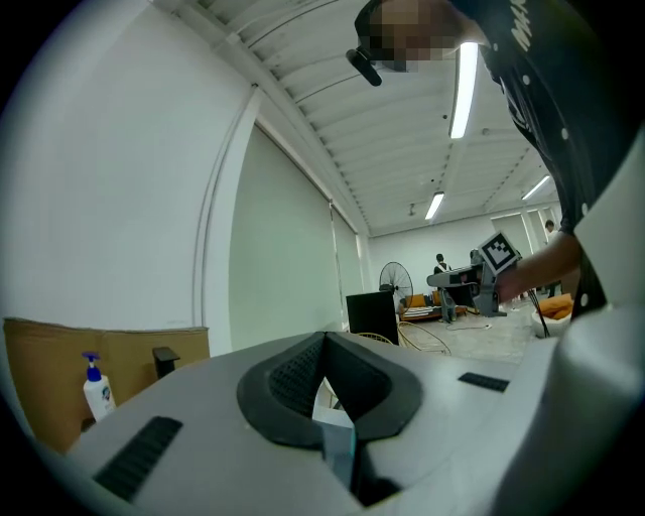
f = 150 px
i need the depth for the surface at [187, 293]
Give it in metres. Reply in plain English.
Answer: From the lens, the surface at [187, 293] is about 0.40 meters away.
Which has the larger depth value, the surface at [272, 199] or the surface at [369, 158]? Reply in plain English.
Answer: Depth comparison of the surface at [272, 199] and the surface at [369, 158]: the farther is the surface at [369, 158].
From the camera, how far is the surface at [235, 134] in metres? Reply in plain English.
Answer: The distance between the lens and the surface at [235, 134] is 0.62 meters.
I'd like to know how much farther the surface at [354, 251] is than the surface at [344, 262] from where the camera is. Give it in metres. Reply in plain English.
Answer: In this image, the surface at [354, 251] is behind the surface at [344, 262] by roughly 0.89 meters.
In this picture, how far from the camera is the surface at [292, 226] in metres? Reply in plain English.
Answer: From the viewpoint of this photo, the surface at [292, 226] is 1.38 meters away.
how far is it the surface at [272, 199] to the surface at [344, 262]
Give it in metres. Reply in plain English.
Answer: The vector from the surface at [272, 199] to the surface at [344, 262] has a length of 1.76 meters.
